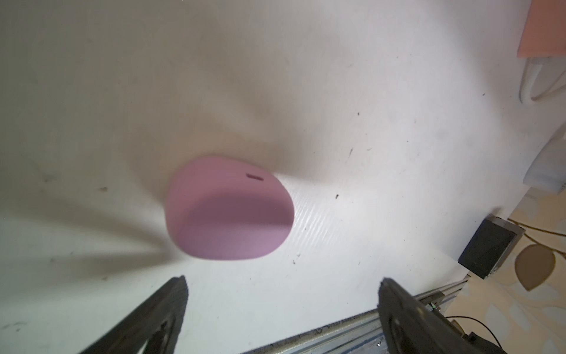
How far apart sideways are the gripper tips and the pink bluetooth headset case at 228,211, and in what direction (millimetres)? Taken left-right from the claw, the pink bluetooth headset case at 228,211 is located 22 millimetres left.
